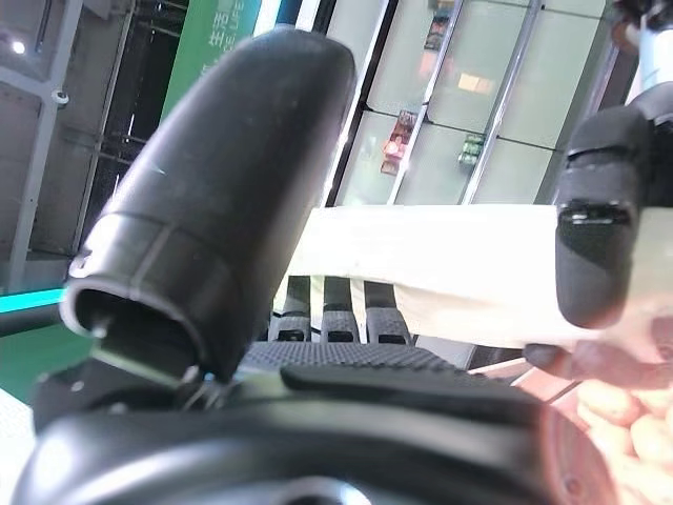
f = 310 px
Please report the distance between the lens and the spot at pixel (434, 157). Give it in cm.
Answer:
about 205.4 cm
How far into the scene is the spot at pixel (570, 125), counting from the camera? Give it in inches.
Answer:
about 70.6 in
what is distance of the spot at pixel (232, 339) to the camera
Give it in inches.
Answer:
about 2.3 in
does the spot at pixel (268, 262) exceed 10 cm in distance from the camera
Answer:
nope
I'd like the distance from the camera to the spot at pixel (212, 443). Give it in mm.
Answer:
about 47 mm
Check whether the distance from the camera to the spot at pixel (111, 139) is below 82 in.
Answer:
nope
